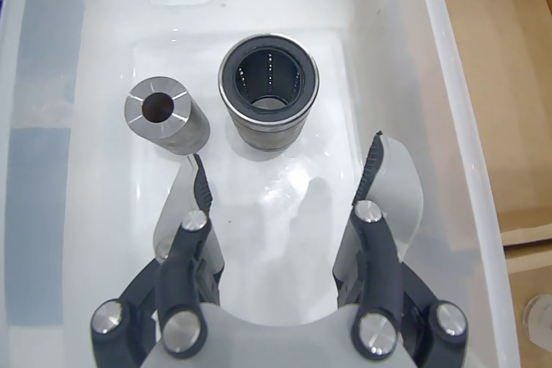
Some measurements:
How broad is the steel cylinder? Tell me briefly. 36 mm wide.
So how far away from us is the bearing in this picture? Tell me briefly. Depth: 175 mm.
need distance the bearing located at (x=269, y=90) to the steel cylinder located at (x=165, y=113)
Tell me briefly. Somewhere around 66 mm.
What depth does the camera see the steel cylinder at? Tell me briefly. 155 mm.
